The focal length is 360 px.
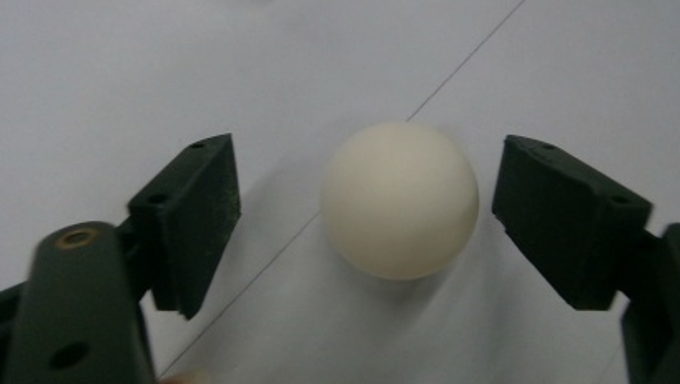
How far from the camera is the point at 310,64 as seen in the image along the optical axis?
0.418ft

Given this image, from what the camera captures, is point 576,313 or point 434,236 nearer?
point 434,236

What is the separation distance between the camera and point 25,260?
0.102m

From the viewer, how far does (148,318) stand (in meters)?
0.099

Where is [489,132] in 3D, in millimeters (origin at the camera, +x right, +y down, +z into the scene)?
(52, -21, 123)

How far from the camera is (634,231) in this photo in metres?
0.062

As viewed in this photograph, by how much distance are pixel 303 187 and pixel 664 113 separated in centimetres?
13.4

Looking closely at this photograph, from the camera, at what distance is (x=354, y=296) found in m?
0.104

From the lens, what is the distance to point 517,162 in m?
0.086

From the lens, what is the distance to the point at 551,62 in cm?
13.4

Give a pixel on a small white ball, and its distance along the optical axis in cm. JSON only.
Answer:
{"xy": [399, 200], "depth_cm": 7.6}

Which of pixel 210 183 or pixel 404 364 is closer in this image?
pixel 210 183

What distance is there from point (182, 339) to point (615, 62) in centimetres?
17.8

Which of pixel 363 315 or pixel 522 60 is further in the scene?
pixel 522 60

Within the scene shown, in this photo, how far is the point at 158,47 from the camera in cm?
12.6

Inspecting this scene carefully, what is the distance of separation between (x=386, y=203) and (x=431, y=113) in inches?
2.38

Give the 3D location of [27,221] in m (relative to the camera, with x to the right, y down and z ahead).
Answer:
(-0.091, 0.009, 0.105)

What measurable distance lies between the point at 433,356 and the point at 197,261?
69 millimetres
